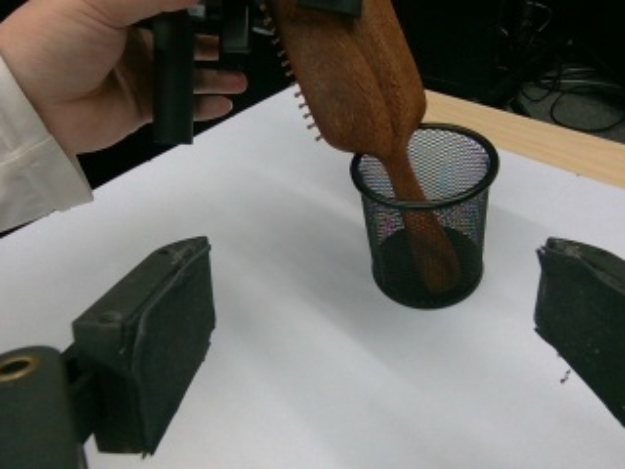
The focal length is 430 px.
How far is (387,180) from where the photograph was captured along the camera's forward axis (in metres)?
0.29

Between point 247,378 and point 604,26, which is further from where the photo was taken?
point 604,26

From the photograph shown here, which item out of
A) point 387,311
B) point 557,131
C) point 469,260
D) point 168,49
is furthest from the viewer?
point 557,131

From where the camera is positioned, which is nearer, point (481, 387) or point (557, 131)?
point (481, 387)

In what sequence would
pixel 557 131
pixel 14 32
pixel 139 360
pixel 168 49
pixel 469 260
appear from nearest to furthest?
pixel 139 360 → pixel 14 32 → pixel 168 49 → pixel 469 260 → pixel 557 131

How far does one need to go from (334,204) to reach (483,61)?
4.576 ft

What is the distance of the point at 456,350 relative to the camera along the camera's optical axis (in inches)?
10.54

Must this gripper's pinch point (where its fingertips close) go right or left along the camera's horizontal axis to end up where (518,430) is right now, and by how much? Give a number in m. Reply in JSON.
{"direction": "right", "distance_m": 0.098}

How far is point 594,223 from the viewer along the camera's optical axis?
0.32m

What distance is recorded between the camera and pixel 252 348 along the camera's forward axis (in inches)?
11.92

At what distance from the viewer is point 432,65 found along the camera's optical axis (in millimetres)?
1669

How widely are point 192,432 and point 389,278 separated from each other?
160mm

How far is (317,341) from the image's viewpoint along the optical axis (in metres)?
0.30

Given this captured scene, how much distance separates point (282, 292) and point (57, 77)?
0.655 ft

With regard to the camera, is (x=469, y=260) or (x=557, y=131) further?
(x=557, y=131)

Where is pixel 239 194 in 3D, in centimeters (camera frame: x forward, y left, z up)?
(44.3, 7.5, 4.1)

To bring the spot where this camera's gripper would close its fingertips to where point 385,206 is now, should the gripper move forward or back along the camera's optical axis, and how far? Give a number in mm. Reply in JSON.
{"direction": "forward", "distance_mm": 127}

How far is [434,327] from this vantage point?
283mm

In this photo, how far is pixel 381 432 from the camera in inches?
9.52

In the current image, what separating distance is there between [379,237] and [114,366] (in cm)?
22.0

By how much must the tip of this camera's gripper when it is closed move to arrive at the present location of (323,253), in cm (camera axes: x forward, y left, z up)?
(24.5, 0.6, -0.9)

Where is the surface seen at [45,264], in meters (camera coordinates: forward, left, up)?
(0.420, 0.255, -0.029)

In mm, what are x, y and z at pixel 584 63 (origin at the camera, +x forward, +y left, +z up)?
(1673, -1123, 705)

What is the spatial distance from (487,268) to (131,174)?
0.41 meters

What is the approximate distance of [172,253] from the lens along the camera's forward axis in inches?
3.23

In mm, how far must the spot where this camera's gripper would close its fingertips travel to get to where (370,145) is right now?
170

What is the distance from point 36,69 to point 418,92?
0.21 m
